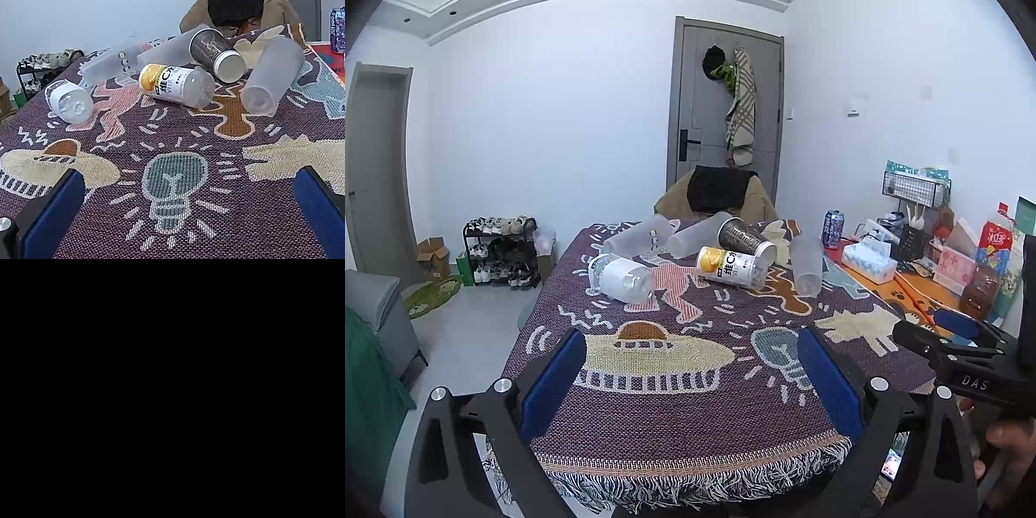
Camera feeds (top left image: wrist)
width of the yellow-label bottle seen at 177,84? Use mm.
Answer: 60 millimetres
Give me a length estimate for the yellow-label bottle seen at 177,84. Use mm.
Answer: 139 millimetres
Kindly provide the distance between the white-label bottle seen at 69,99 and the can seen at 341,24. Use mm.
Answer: 631 millimetres
